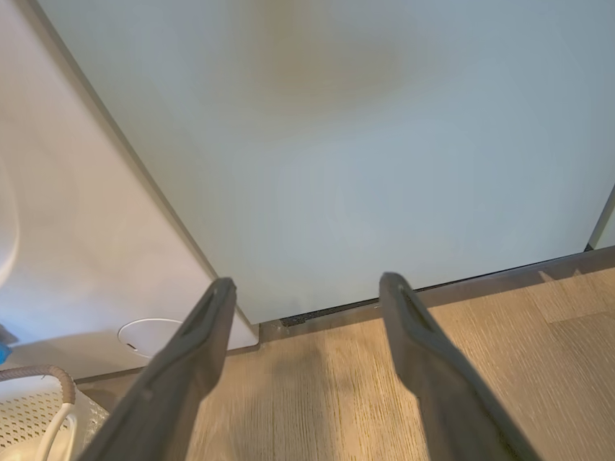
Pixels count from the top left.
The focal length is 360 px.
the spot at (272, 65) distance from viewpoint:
9.0 inches
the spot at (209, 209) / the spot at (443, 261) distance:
10.1 inches
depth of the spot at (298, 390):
17.9 inches
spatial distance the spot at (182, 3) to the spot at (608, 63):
11.6 inches
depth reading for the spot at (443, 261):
15.2 inches
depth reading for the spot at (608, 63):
9.7 inches
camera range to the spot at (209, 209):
12.0 inches
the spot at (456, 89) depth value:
9.9 inches
